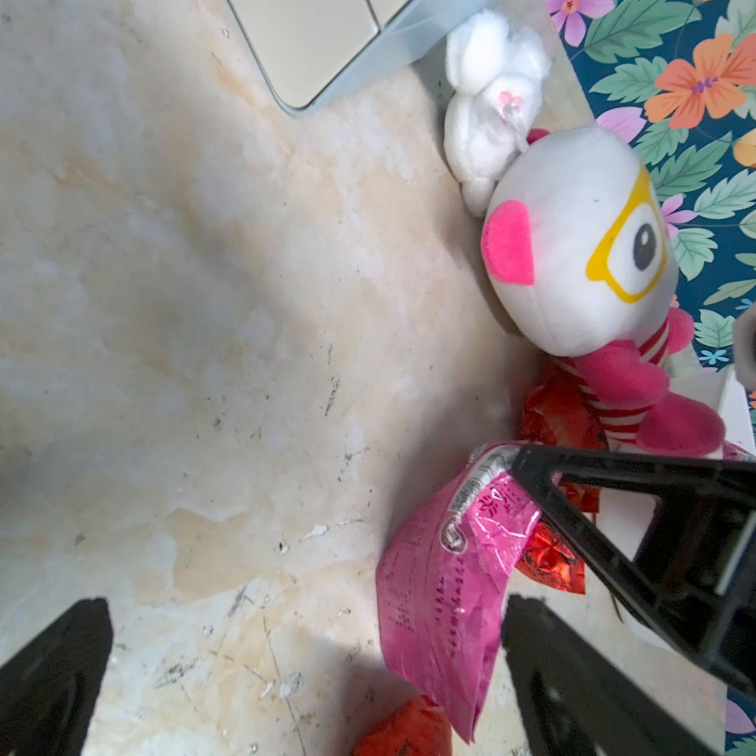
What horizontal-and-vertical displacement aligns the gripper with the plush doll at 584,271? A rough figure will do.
Right 13 cm, up 4 cm.

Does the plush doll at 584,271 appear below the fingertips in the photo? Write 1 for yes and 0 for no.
0.

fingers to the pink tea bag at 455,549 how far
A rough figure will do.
Roughly 9 cm.

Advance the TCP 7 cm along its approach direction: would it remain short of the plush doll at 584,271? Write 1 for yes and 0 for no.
1

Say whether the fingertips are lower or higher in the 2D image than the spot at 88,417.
Lower.

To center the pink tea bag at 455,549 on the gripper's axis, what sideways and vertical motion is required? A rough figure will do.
Right 6 cm, down 5 cm.

